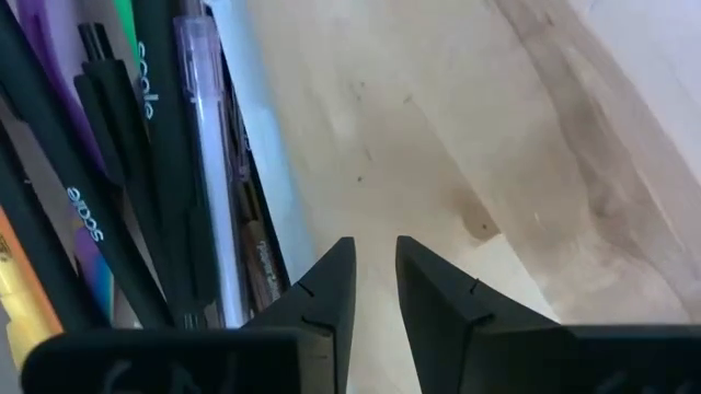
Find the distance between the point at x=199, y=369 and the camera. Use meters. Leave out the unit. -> 0.035
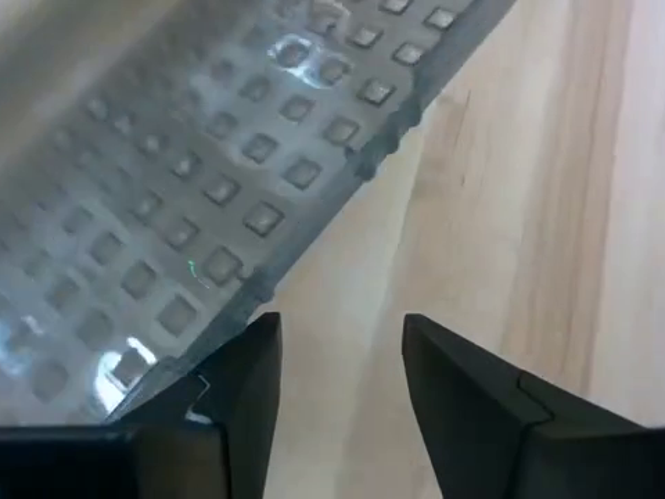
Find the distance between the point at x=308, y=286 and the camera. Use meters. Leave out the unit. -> 0.156
